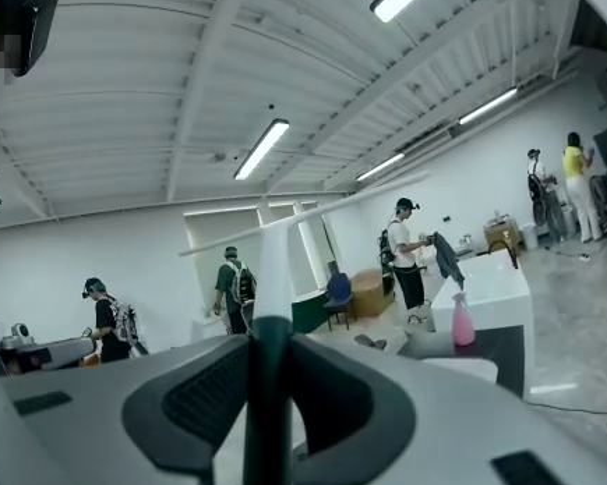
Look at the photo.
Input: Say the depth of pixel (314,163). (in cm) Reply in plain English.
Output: Pixel (314,163) sits 387.4 cm from the camera.
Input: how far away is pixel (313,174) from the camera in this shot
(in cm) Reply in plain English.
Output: In this image, the depth of pixel (313,174) is roughly 444.4 cm.
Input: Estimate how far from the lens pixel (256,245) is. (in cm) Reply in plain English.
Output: The estimated depth of pixel (256,245) from the camera is 401.1 cm.
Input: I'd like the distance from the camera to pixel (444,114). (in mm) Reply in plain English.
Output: The camera is separated from pixel (444,114) by 2933 mm.
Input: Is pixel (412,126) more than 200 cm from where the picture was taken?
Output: yes
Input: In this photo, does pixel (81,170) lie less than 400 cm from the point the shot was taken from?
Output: yes
